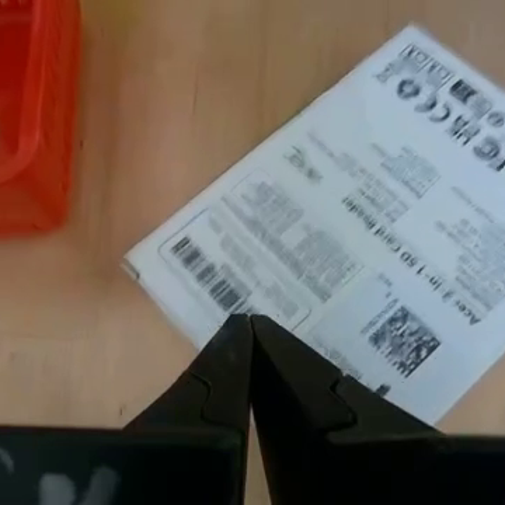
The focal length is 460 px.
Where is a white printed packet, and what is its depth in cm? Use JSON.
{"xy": [406, 225], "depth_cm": 12.6}
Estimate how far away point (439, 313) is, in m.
0.12
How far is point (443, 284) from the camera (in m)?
0.12
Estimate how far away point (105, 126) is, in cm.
15.9
